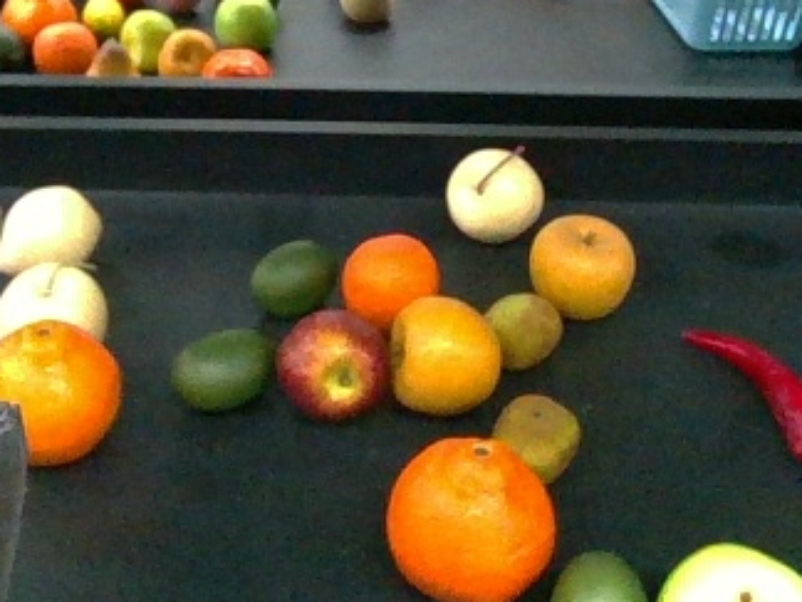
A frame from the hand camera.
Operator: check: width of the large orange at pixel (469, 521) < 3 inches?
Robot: No.
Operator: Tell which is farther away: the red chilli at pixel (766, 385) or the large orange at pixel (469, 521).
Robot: The red chilli.
